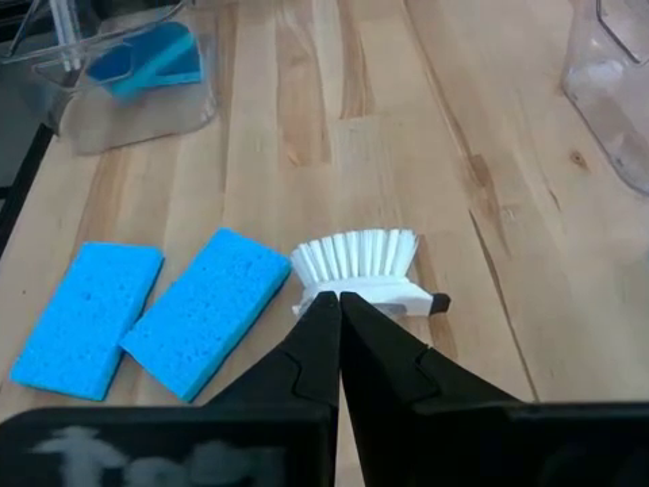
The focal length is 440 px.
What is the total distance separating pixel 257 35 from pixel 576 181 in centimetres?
35.2

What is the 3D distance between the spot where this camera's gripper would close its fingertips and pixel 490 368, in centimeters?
16.6

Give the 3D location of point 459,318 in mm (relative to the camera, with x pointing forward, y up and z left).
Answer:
(262, -44, -79)

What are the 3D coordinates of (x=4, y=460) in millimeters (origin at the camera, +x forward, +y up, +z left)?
(33, -17, 25)

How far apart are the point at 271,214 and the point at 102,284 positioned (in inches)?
5.01

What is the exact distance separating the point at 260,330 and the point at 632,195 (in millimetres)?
256

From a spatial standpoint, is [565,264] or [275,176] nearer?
[565,264]

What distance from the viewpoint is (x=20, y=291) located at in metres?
0.32

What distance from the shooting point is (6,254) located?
0.34m

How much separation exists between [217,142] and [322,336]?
0.33 meters

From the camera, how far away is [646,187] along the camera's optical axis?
29.5 cm

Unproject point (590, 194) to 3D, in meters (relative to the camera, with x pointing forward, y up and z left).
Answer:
(0.298, 0.033, -0.177)

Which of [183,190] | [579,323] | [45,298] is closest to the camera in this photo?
[579,323]

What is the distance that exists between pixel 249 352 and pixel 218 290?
44 mm

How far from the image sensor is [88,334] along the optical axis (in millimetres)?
272

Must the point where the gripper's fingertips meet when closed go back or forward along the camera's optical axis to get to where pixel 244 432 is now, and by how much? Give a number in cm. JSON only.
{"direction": "back", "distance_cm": 7.6}

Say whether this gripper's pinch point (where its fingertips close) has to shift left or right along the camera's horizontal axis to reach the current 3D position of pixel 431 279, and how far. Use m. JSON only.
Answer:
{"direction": "right", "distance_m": 0.062}

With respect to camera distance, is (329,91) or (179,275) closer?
(179,275)

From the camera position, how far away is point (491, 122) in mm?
349

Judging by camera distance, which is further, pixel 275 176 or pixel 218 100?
pixel 218 100

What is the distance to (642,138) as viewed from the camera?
1.042 feet

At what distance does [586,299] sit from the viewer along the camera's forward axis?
10.16 inches

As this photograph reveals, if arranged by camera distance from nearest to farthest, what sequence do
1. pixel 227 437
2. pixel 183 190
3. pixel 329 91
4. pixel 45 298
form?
pixel 227 437 → pixel 45 298 → pixel 183 190 → pixel 329 91

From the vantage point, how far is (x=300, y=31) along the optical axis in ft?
1.53

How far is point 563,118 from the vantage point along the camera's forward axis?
34.0 cm

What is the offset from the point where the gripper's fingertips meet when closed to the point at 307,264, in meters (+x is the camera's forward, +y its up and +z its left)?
(0.144, 0.006, 0.015)

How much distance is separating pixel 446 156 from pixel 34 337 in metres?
0.31
